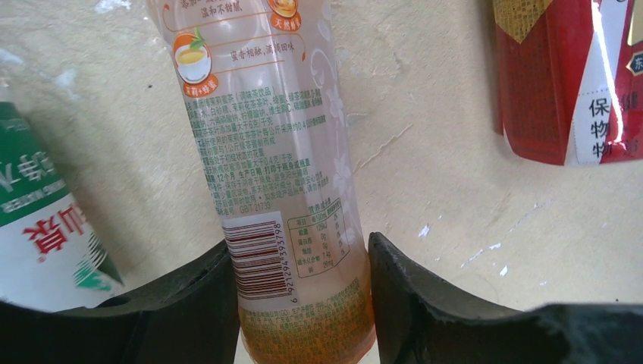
The camera is separated from the spot at (628, 205) by 227 mm.
distance from the spot at (102, 164) to the spot at (365, 217) is roughly 134 mm
Taking depth into account, the spot at (628, 205) and the spot at (151, 78) are 308 mm apart.
